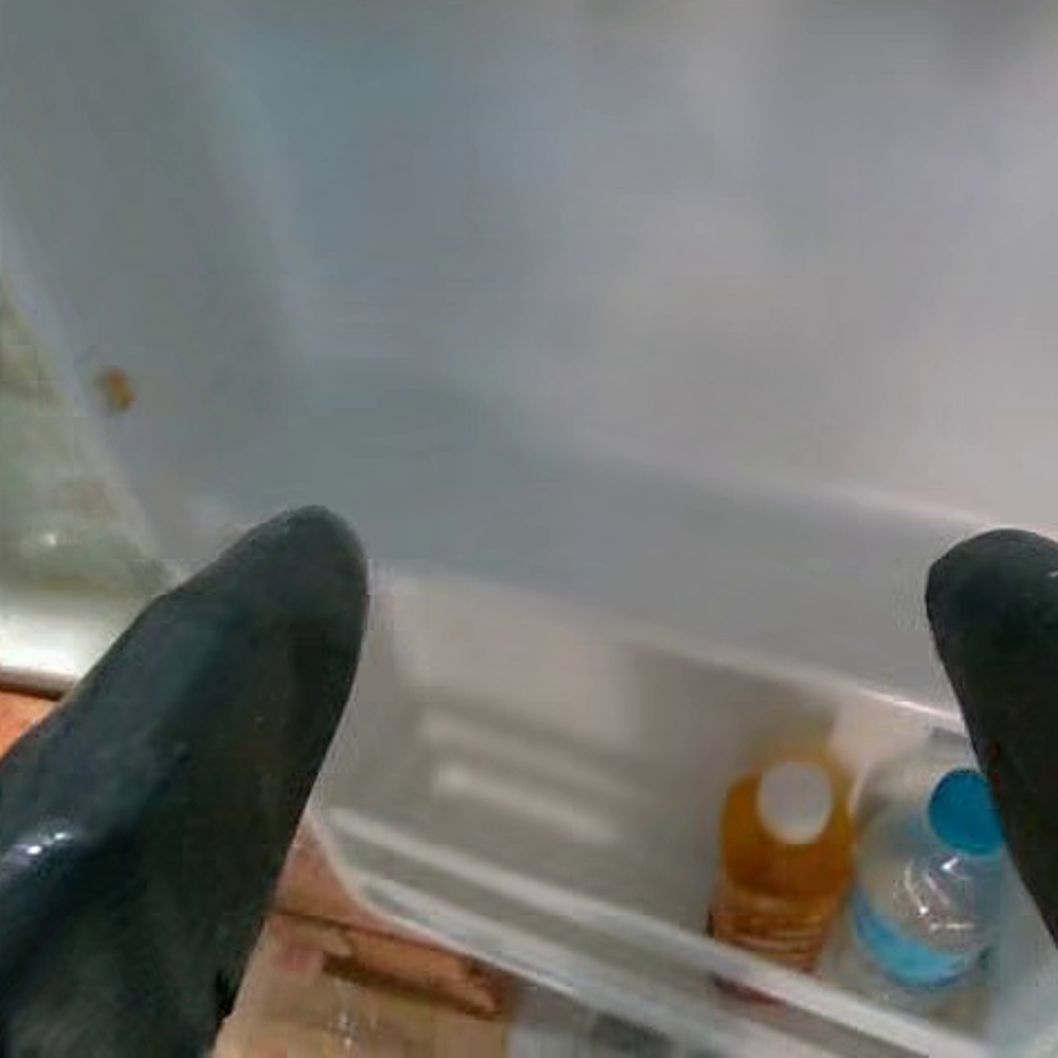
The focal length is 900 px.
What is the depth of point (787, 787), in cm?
38.7
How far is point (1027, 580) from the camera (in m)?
0.084
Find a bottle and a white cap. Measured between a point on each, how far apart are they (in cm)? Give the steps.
Bottle: at (916, 929), depth ≈ 37.1 cm
White cap: at (798, 796), depth ≈ 38.4 cm
Gap across the image ≈ 6.9 cm
Depth gap = 38.4 - 37.1 = 1.3 cm
Distance = sqrt(gap across the image^2 + depth gap^2) = sqrt(6.9^2 + 1.3^2) = 7.0 cm
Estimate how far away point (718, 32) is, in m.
0.197
